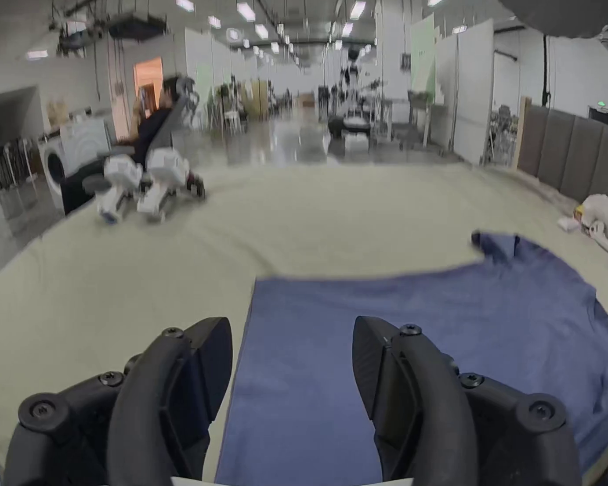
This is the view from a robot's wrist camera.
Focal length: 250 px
Q: Give me the depth of point 399,15.
A: around 376.4 centimetres
Q: Less than 40 centimetres from the camera: is that where point 289,405 is? True or false?
A: true
Q: Tell me how much more distant point 143,109 is than point 99,291.
A: around 89.4 centimetres
Q: Point 144,121 is how far from the camera?
A: around 119.8 centimetres
